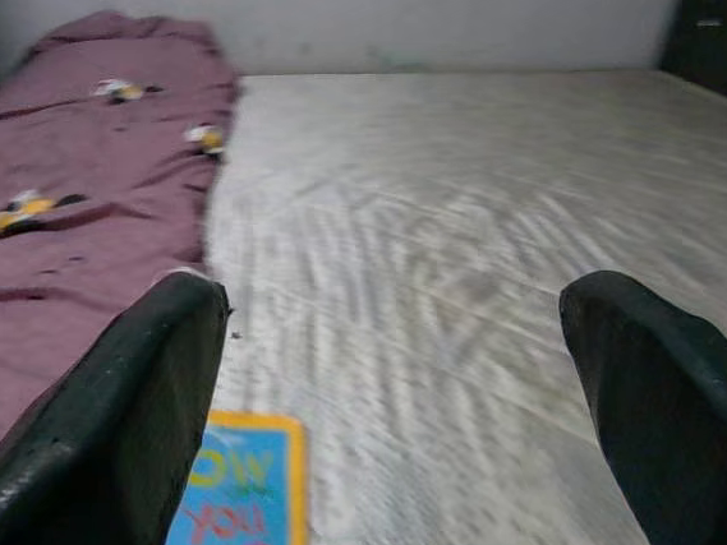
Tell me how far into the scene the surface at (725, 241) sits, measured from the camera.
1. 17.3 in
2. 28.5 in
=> 2.
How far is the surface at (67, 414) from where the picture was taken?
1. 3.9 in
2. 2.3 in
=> 2.
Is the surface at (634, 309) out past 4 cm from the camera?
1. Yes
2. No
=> 1.
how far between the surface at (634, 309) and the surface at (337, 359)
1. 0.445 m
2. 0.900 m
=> 1.
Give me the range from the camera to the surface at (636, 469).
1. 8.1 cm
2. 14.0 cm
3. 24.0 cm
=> 1.
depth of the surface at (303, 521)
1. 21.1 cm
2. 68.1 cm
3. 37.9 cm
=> 3.
